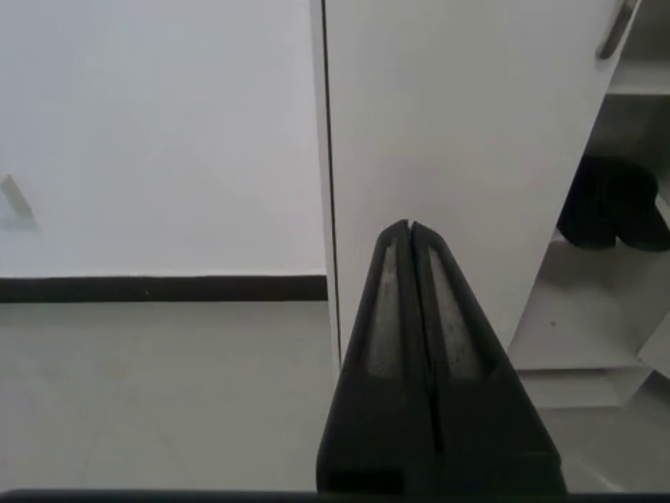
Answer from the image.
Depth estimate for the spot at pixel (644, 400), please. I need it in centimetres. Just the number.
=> 81.7
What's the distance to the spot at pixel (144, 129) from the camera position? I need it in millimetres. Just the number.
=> 761
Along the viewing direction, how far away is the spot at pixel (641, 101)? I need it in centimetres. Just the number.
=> 70.0
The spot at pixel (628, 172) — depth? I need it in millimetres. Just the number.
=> 670
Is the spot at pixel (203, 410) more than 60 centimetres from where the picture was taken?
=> Yes.
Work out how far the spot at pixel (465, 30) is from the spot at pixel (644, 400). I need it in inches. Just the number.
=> 31.8
